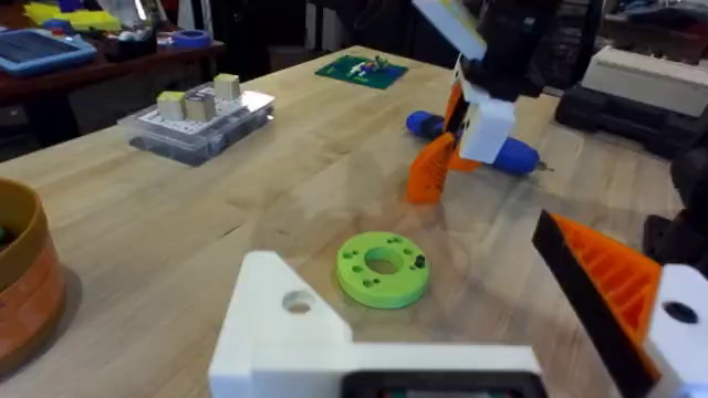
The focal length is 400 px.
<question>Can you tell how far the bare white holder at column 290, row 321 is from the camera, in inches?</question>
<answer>Close to 4.1 inches.</answer>
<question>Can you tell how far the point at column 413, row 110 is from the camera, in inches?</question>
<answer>Close to 29.6 inches.</answer>
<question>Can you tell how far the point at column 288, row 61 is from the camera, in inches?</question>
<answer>Close to 77.5 inches.</answer>
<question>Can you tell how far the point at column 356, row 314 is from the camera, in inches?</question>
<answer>Close to 14.0 inches.</answer>
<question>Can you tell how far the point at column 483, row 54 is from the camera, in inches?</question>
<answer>Close to 14.1 inches.</answer>
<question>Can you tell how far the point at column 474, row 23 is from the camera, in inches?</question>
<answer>Close to 14.2 inches.</answer>
